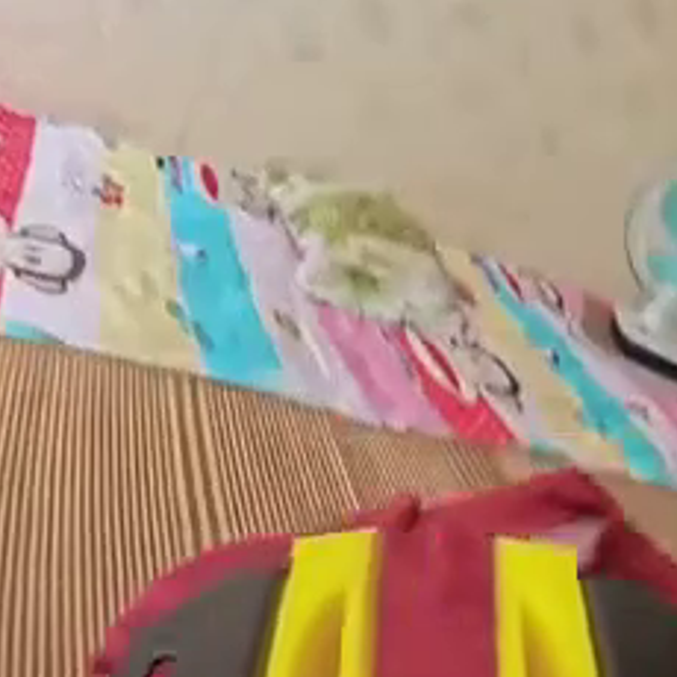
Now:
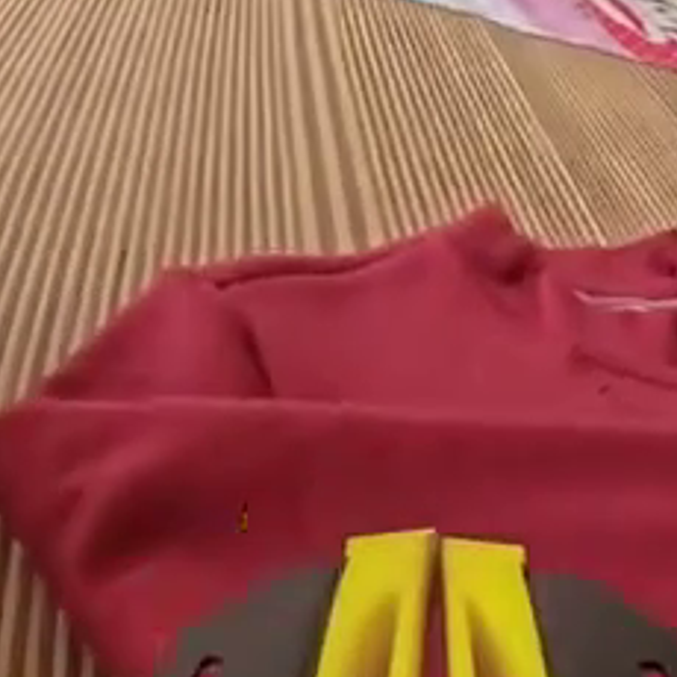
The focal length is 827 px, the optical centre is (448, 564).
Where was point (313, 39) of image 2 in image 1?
[192, 456]
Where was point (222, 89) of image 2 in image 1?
[127, 526]
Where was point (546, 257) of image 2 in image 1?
out of view
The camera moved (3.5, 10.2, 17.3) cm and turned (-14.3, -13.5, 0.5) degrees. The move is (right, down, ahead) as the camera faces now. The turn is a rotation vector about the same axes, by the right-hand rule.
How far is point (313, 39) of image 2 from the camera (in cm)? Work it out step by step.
Same point in image 1: (192, 456)
Lens distortion: too large to triangulate
Estimated depth ≈ 51.1 cm
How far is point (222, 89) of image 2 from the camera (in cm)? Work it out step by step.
Same point in image 1: (127, 526)
Lens distortion: too large to triangulate
Estimated depth ≈ 43.4 cm
